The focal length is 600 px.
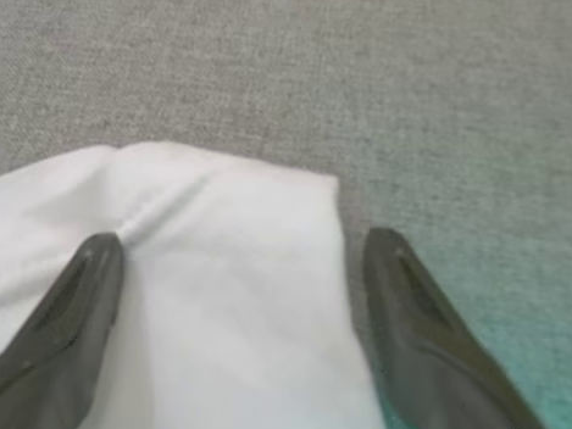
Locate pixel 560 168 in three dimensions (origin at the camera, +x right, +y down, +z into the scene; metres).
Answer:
(0.051, -0.009, 0.116)

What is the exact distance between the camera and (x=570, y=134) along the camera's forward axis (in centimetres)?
12.1

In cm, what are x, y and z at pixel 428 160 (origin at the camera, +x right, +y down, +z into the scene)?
(2.7, -1.0, 11.7)

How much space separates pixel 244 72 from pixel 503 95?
54 millimetres

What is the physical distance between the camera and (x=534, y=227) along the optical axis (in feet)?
0.360

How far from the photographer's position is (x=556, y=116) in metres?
0.123

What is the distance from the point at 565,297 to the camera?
0.103 meters

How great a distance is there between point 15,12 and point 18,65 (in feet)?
0.063

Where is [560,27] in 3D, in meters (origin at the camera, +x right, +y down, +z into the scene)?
(0.061, -0.042, 0.137)

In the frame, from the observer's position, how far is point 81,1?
14.2cm

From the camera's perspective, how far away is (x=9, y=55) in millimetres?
132

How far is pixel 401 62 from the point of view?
131mm

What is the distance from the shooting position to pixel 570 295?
10.3 centimetres

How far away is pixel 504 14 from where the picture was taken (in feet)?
0.459

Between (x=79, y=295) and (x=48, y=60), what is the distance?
0.066 meters
